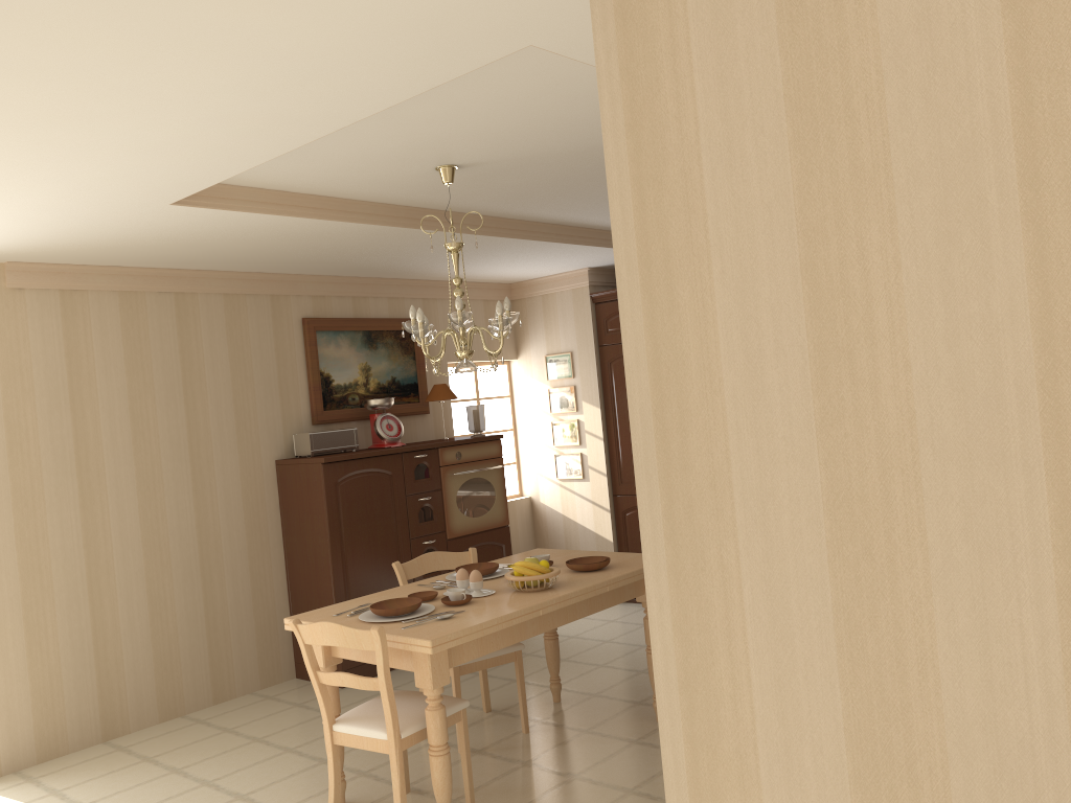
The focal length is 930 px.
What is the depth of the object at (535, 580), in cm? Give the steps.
Endpoints: (505, 578), (560, 571)
Actual size ≈ 23.2 cm
Apparent size = sqrt((560 - 505)^2 + (578 - 571)^2) = 55 px
Distance = focal length * actual size / apparent size = 930 * 23.2 / 55 = 392.3 cm
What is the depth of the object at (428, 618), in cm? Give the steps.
Endpoints: (403, 622), (454, 616)
Actual size ≈ 19.4 cm
Apparent size = sqrt((454 - 403)^2 + (622 - 616)^2) = 51 px
Distance = focal length * actual size / apparent size = 930 * 19.4 / 51 = 353.8 cm
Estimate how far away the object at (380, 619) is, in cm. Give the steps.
Endpoints: (359, 619), (434, 609)
Actual size ≈ 29.9 cm
Apparent size = sqrt((434 - 359)^2 + (619 - 609)^2) = 76 px
Distance = focal length * actual size / apparent size = 930 * 29.9 / 76 = 365.9 cm
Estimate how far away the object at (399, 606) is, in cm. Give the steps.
Endpoints: (370, 610), (421, 604)
Actual size ≈ 20.4 cm
Apparent size = sqrt((421 - 370)^2 + (610 - 604)^2) = 51 px
Distance = focal length * actual size / apparent size = 930 * 20.4 / 51 = 372.0 cm
